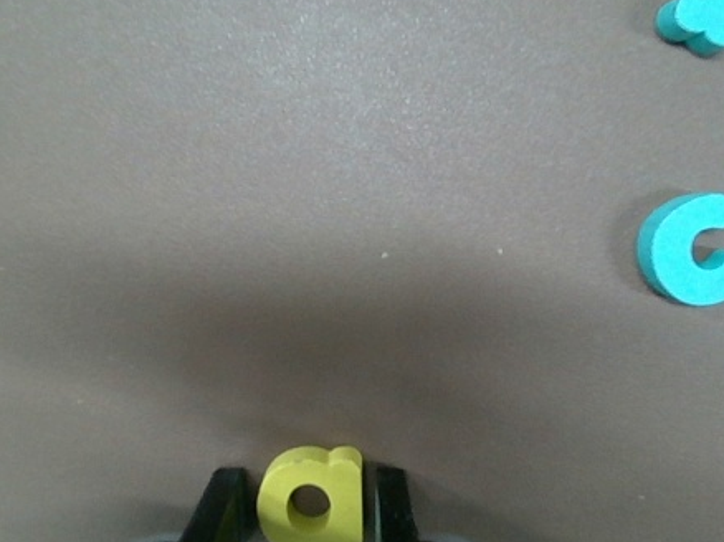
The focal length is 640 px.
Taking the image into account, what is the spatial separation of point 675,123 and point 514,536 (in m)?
0.104

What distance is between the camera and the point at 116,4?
5.50 inches

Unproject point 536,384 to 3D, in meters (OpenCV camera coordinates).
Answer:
(0.041, 0.027, 0.153)

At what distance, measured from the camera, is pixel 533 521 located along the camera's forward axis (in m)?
0.157

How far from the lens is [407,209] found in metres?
0.147

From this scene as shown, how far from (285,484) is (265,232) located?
0.058m

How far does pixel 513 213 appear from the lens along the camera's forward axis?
14.7 centimetres

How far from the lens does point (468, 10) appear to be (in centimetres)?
14.1

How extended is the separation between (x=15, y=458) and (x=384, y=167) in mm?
113

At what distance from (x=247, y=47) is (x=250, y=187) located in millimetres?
31

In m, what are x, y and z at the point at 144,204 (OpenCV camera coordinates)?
(-0.050, -0.015, 0.145)

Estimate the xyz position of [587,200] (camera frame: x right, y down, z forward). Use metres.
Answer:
(0.051, -0.016, 0.147)

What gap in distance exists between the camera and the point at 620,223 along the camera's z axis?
0.148 m

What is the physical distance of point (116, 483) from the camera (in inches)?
6.07

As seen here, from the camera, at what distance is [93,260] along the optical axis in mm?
147

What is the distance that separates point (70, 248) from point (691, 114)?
14.5 centimetres

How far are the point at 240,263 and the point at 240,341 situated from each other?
0.018m

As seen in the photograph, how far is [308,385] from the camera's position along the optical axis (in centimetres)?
15.1
